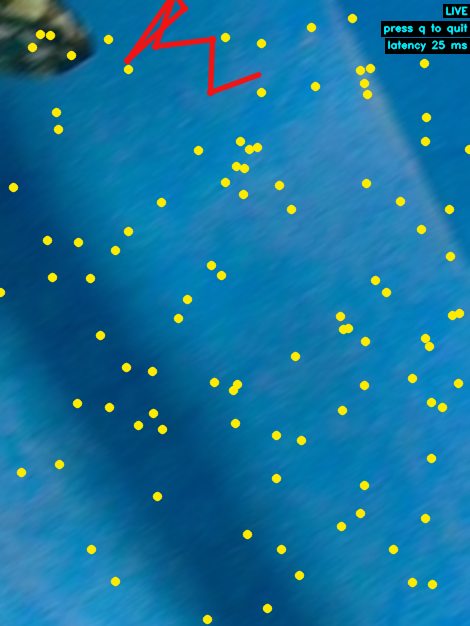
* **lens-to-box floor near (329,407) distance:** 334 millimeters
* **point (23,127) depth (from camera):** 292 millimeters
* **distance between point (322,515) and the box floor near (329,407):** 37 millimeters
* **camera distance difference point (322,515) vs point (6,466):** 47 millimeters
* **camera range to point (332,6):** 335 millimeters
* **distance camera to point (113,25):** 304 millimeters
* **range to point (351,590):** 336 millimeters
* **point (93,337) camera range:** 299 millimeters
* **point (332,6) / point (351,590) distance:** 198 millimeters
